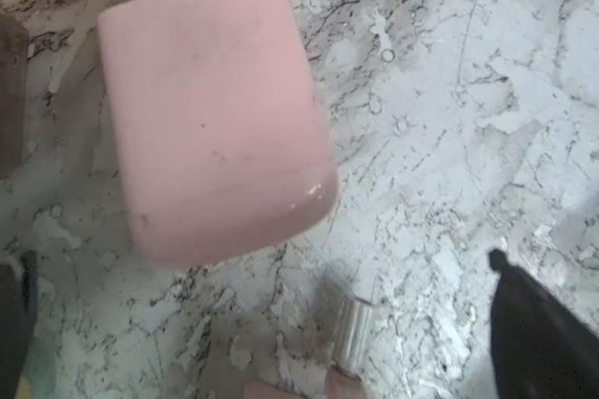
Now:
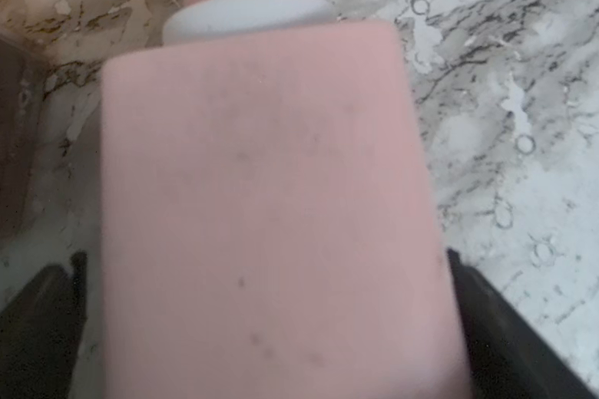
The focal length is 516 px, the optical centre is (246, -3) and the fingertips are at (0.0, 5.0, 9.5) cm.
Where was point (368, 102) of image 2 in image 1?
[267, 15]
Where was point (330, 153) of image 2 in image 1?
[248, 47]
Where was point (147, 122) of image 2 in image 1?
[133, 44]
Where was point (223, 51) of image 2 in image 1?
out of view
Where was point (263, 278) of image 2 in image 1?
[215, 120]
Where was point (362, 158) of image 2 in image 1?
[263, 50]
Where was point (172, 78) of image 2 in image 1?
[146, 16]
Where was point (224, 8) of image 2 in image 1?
out of view
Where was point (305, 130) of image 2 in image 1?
[231, 37]
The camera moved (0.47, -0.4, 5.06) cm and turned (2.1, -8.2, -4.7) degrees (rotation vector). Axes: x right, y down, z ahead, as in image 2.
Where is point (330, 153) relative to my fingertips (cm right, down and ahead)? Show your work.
Same point in image 1: (248, 47)
Lens distortion: small
With the camera's turn undone = (248, 47) rotated by (-2.1, 8.2, 4.7) degrees = (318, 70)
Parallax in y = 70 - 153 = -83 px
Pixels from centre = 70 - (-3) = 73 px
Depth = (focal length * move down - pixels from centre * move ahead) / parallax = (516 * (-0.4) - 73 * 5.06) / (-83) = (-206.4 - 369.38) / (-83) = -575.78 / (-83) = 6.9 cm
Right of the camera = (x - centre x) * depth / focal length = (330 - 246) * 6.9 / 516 = 1.1 cm
Down from the camera = (y - centre y) * depth / focal length = (153 - (-3)) * 6.9 / 516 = 2.1 cm
From the fingertips = (right, down, depth) - fingertips = (1.1, 2.1, 6.9) - (0.0, 5.0, 9.5) = (1.1, -2.9, -2.6) cm
Between the fingers? no
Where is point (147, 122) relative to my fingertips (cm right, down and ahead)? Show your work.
Same point in image 1: (133, 44)
Lens distortion: small
With the camera's turn undone = (133, 44) rotated by (-2.1, 8.2, 4.7) degrees = (204, 56)
Parallax in y = 56 - 122 = -66 px
Pixels from centre = 56 - (-3) = 59 px
Depth = (focal length * move down - pixels from centre * move ahead) / parallax = (516 * (-0.4) - 59 * 5.06) / (-66) = (-206.4 - 298.54) / (-66) = -504.94 / (-66) = 7.7 cm
Right of the camera: about -1.5 cm
Down from the camera: about 1.7 cm
From the fingertips = (right, down, depth) - fingertips = (-1.5, 1.7, 7.7) - (0.0, 5.0, 9.5) = (-1.5, -3.3, -1.8) cm
Between the fingers? no
